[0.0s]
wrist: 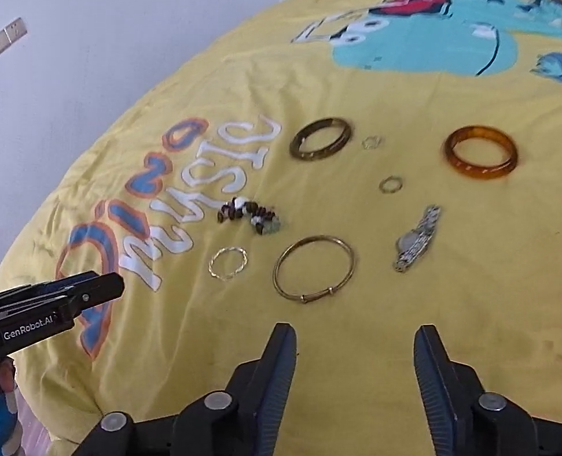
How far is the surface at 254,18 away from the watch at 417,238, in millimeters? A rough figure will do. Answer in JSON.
{"estimate_mm": 1131}
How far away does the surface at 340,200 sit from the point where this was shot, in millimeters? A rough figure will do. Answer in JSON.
{"estimate_mm": 339}
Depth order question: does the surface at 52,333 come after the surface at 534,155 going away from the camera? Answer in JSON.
{"estimate": false}
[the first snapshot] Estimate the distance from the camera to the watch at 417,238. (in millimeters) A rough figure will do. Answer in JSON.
{"estimate_mm": 275}
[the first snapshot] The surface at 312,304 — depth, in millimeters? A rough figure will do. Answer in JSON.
{"estimate_mm": 271}
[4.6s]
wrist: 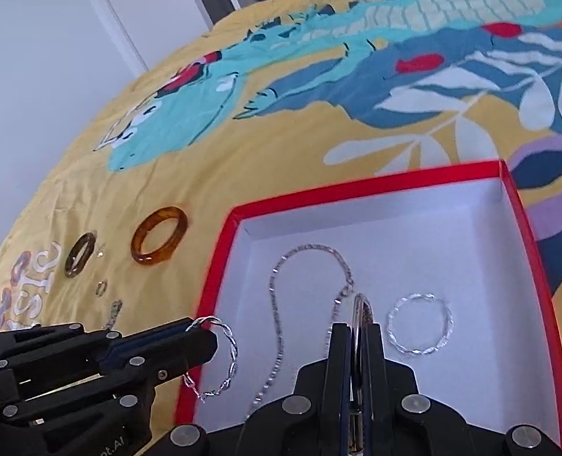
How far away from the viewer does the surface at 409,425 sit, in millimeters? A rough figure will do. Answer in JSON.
{"estimate_mm": 67}
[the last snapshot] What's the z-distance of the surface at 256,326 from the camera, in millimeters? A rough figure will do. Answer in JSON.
{"estimate_mm": 247}
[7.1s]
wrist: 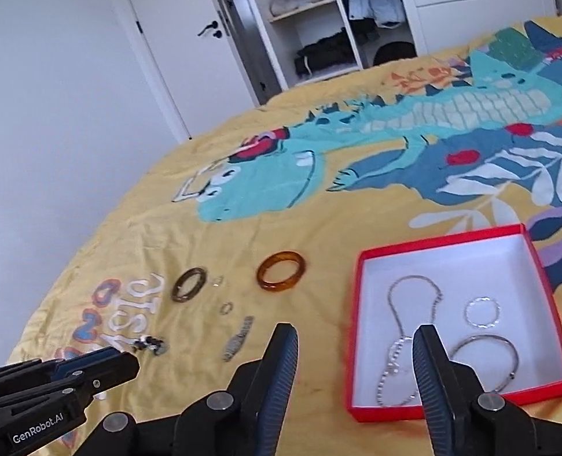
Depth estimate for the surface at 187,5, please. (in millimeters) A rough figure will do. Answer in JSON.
{"estimate_mm": 1816}
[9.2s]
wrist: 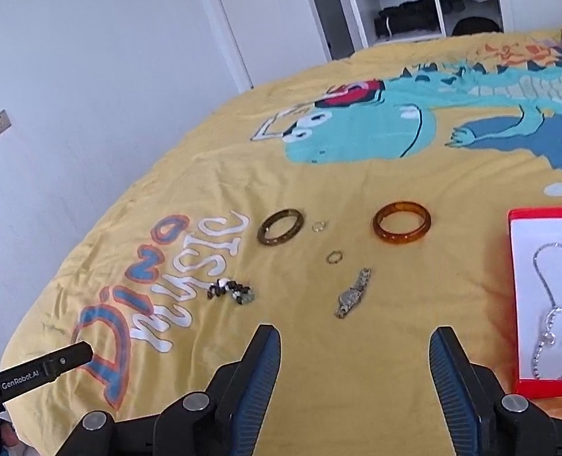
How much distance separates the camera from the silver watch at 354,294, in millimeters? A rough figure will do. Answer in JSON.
{"estimate_mm": 389}
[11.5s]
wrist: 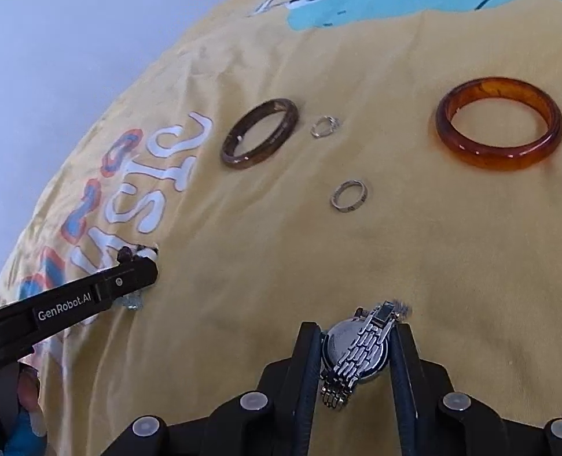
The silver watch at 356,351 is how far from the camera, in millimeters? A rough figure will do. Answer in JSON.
{"estimate_mm": 108}
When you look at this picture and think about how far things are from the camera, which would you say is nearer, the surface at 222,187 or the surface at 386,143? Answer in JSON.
{"estimate": "surface at 386,143"}
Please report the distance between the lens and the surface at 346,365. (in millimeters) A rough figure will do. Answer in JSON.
{"estimate_mm": 106}
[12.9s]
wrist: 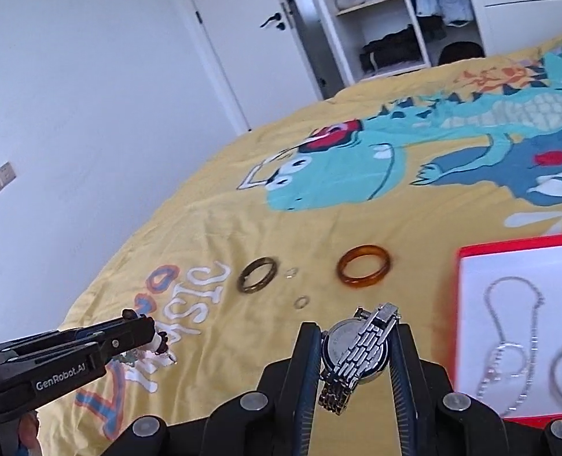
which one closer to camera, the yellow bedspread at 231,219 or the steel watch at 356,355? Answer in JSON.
{"estimate": "steel watch"}
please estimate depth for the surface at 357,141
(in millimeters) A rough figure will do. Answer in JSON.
{"estimate_mm": 849}
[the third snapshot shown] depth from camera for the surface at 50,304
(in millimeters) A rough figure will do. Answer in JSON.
{"estimate_mm": 845}
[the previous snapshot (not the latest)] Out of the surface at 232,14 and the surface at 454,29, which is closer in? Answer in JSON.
{"estimate": "surface at 454,29"}
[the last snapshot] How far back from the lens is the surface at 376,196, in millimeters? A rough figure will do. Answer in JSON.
{"estimate_mm": 606}
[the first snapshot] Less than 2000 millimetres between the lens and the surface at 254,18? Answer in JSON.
{"estimate": true}
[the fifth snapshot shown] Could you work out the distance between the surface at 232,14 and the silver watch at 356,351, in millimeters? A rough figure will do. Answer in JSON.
{"estimate_mm": 758}
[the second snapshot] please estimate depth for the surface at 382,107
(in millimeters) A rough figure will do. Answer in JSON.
{"estimate_mm": 337}
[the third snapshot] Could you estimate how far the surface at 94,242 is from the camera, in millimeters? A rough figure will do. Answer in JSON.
{"estimate_mm": 1062}
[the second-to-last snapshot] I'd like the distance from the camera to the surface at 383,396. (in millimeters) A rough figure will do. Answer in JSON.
{"estimate_mm": 125}
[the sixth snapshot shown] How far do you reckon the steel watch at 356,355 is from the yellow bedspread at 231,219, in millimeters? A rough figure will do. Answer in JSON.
{"estimate_mm": 703}
